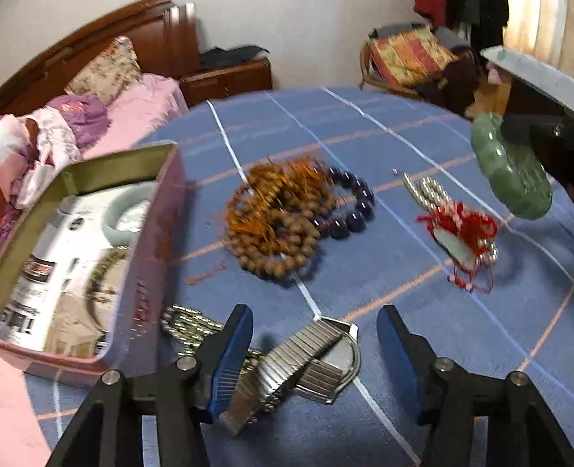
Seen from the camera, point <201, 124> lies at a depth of 337mm.
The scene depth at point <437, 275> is 156mm.
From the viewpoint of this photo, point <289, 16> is 1446mm away.
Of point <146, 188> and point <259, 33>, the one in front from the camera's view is point <146, 188>.
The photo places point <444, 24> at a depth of 1178mm.
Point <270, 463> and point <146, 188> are 238mm apart.
